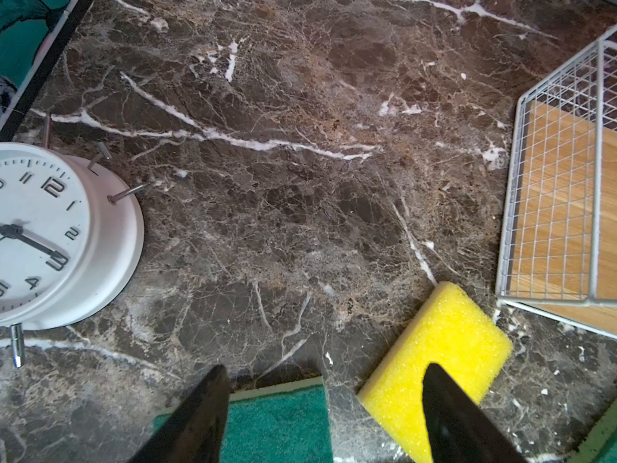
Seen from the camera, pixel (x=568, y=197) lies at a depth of 0.26 m.
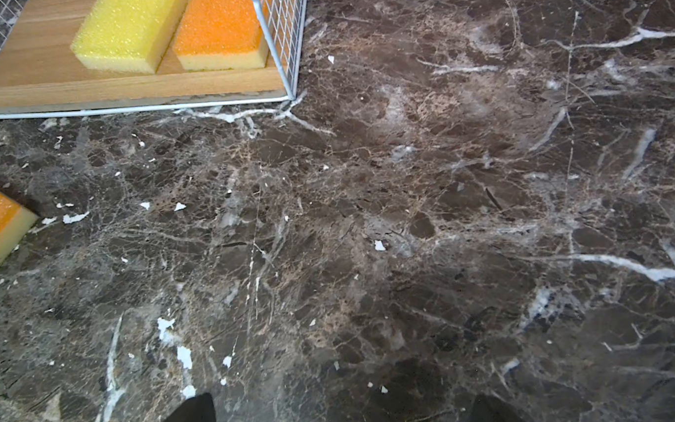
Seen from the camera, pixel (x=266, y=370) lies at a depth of 0.20 m.
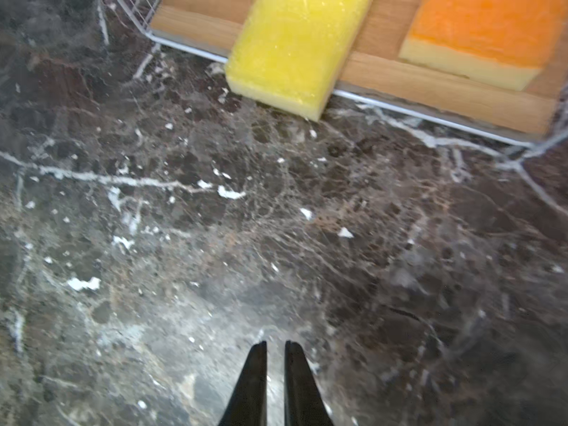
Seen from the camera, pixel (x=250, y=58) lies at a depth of 0.16 m.
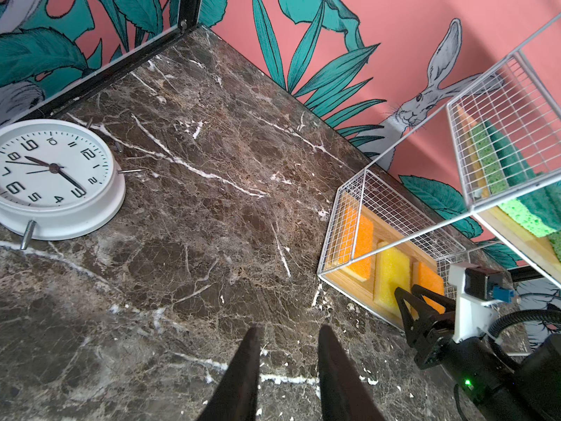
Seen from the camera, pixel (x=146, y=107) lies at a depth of 0.37 m.
